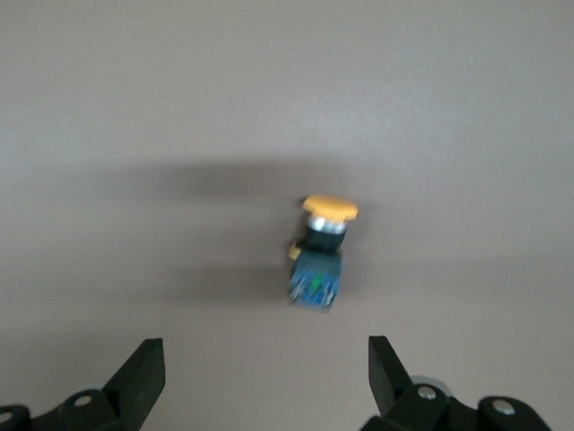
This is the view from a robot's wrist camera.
> Would you say the button at x=321, y=256 or the point at x=302, y=377 is farther from the camera?
The point at x=302, y=377.
> The point at x=206, y=30 is it farther from camera than the point at x=330, y=417?
No.
> How much distance separates the camera from the point at x=374, y=292?
0.285m.
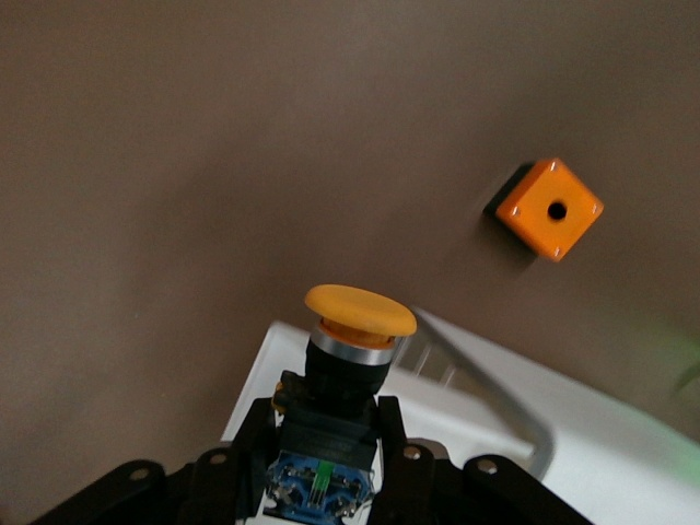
> Would you say the point at x=543, y=291 or the button at x=357, y=328 is farther from the camera?
The point at x=543, y=291.
> The point at x=48, y=63 is it farther from camera than the point at x=611, y=247?
No.
> How much distance separates the camera from the point at x=101, y=308?
0.445m.
